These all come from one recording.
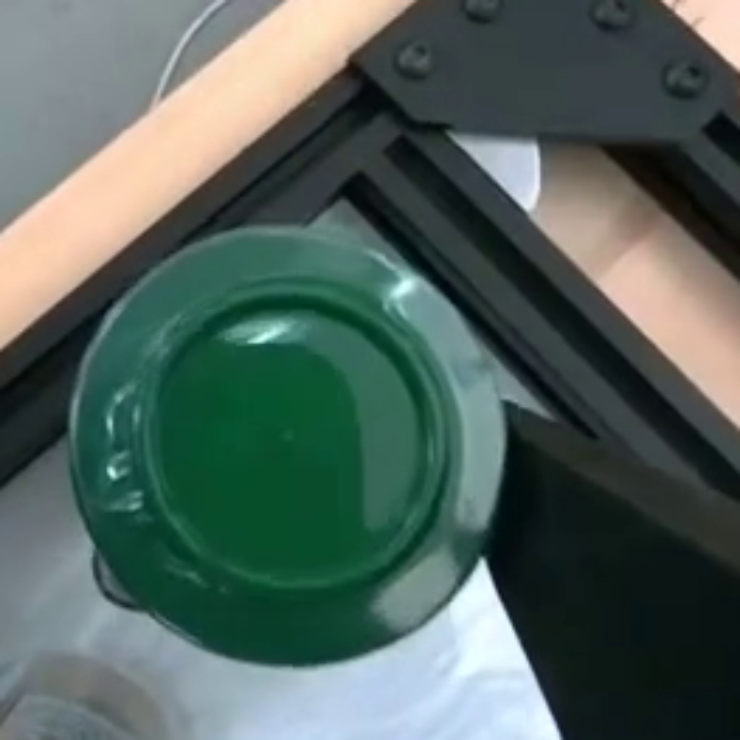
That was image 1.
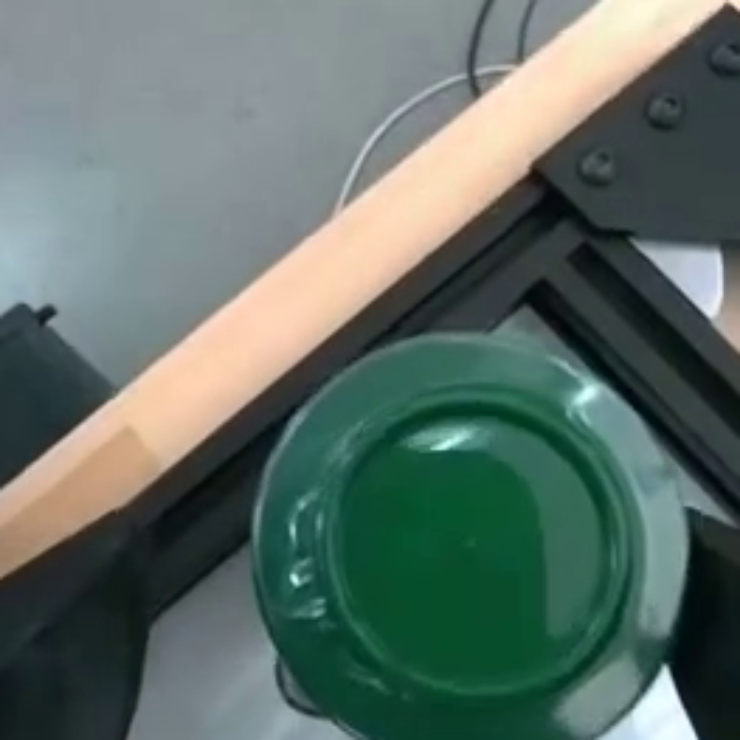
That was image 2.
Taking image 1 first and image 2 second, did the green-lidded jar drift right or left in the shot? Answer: right
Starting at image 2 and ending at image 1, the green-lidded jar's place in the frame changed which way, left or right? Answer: left
